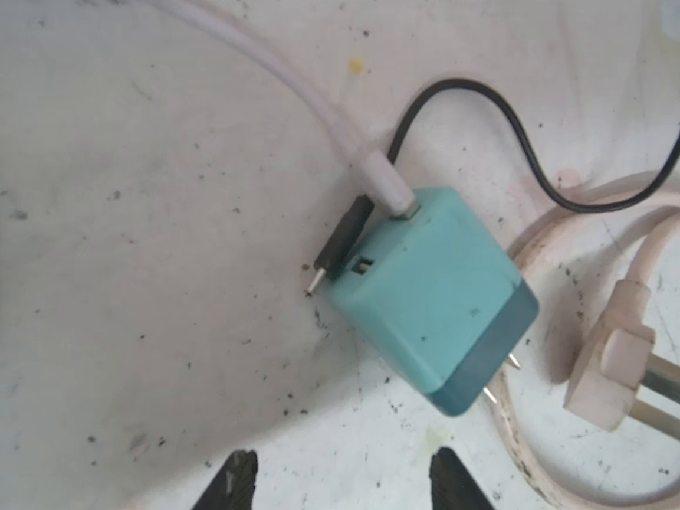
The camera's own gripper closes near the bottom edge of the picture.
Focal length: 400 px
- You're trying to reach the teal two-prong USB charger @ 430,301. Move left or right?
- The answer is right.
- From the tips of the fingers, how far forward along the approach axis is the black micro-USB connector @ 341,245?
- I'd say 3.8 centimeters.
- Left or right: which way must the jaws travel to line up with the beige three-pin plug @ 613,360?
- I'm going with right.
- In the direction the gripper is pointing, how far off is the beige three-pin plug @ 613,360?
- 3.7 centimeters.
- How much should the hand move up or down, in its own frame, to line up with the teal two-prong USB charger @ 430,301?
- It's 3.4 centimeters up in the gripper's frame.
